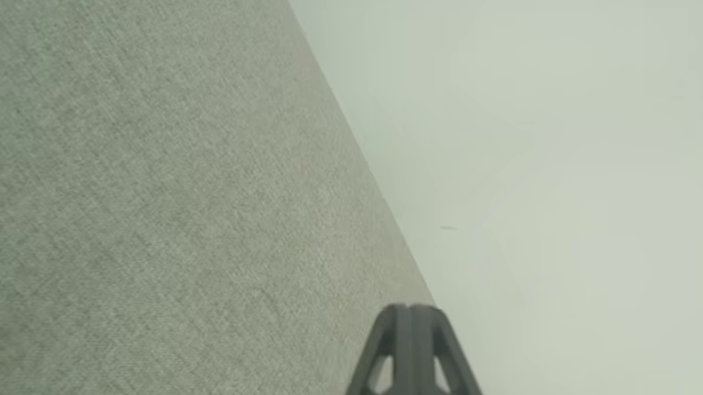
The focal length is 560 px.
> Need depth of the surface at (189, 113) from the camera. Answer in inches.
10.0
> Need depth of the surface at (408, 99) from the camera. Answer in inches.
25.0
> Need depth of the surface at (593, 374) from the camera. Answer in inches.
29.1
